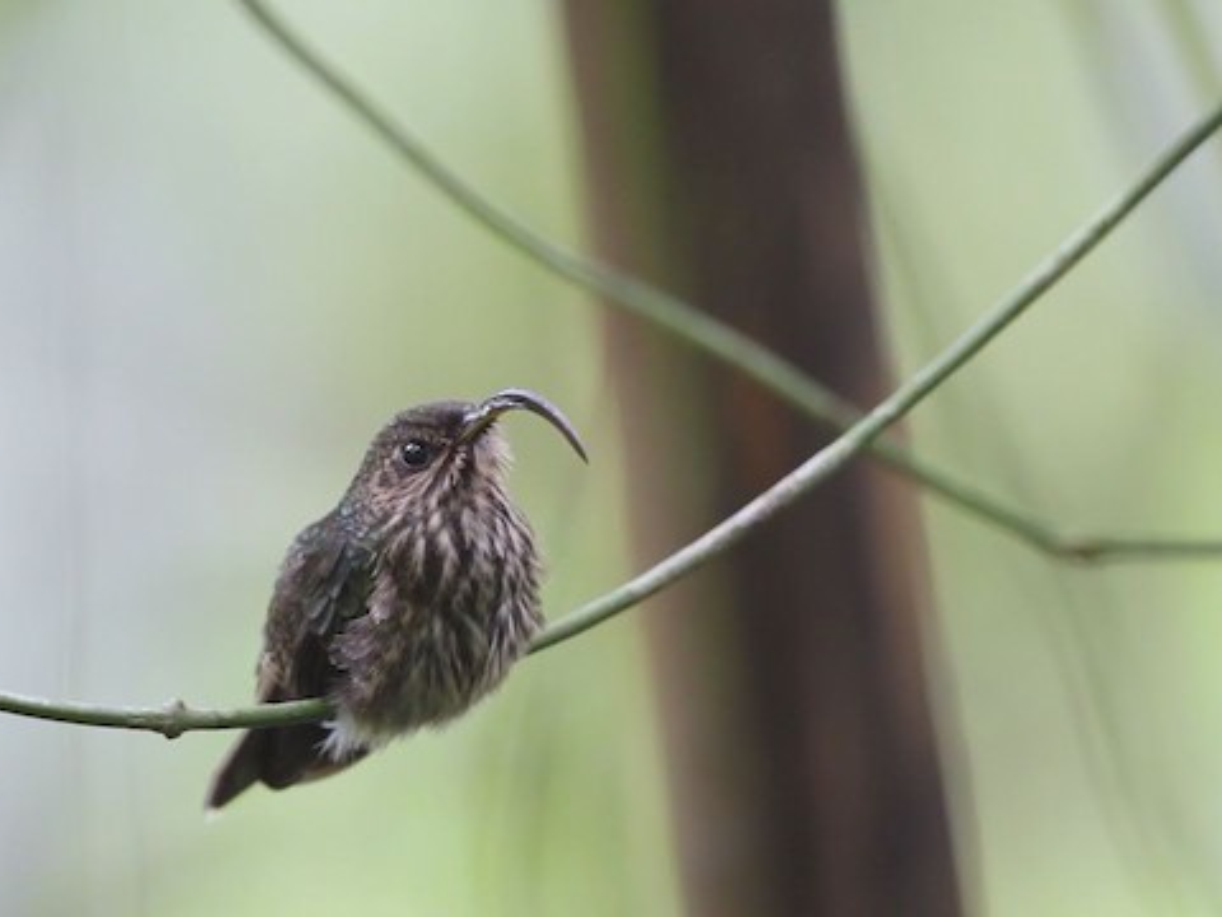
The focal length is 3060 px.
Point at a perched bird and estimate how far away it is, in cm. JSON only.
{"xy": [398, 594], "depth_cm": 54.7}
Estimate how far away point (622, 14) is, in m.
0.603
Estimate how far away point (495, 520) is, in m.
0.560
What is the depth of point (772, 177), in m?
0.595
